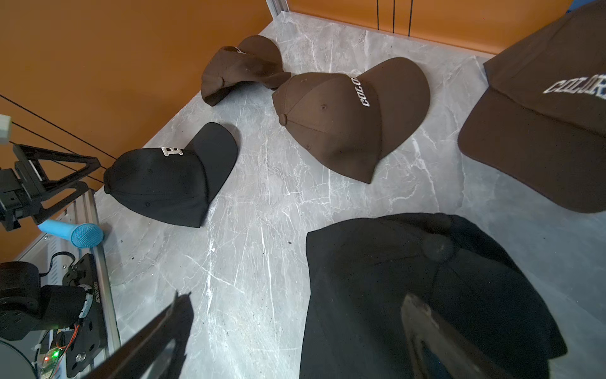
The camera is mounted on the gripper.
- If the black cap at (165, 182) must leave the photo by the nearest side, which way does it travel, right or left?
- Left.
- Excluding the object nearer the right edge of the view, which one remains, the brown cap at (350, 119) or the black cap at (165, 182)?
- The black cap.
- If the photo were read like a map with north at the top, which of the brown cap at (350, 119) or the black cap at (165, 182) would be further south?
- The black cap.
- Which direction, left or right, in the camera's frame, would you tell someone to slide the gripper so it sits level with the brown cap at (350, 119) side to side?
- Right.
